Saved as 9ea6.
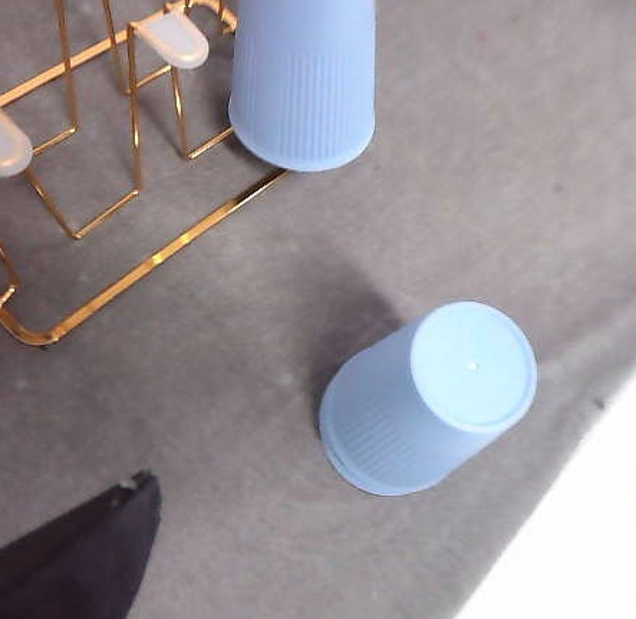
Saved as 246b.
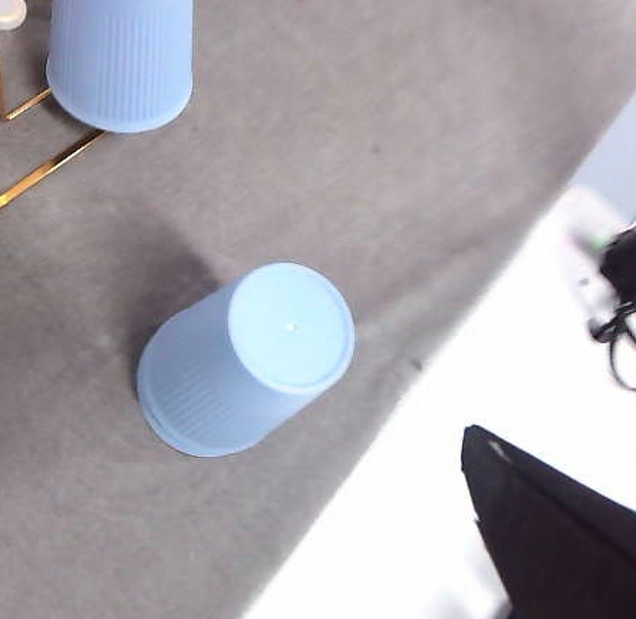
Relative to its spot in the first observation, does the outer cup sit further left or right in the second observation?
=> Left.
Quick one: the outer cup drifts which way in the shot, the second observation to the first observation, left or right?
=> Right.
